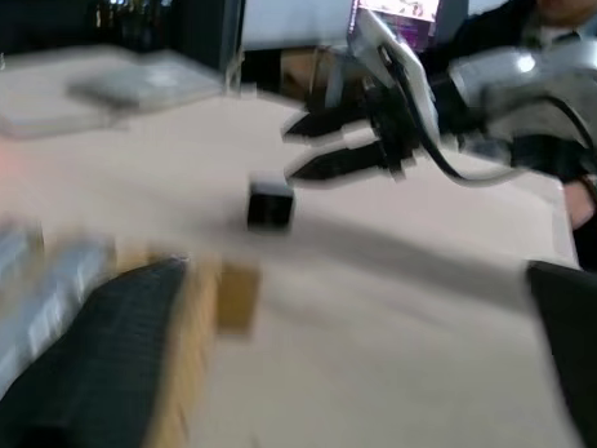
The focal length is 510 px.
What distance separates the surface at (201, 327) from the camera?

10.8 inches.

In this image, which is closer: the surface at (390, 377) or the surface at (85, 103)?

The surface at (390, 377).

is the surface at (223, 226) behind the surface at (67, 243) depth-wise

Yes.

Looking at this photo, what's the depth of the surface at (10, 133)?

20.9 inches.

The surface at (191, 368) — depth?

10.0 inches.

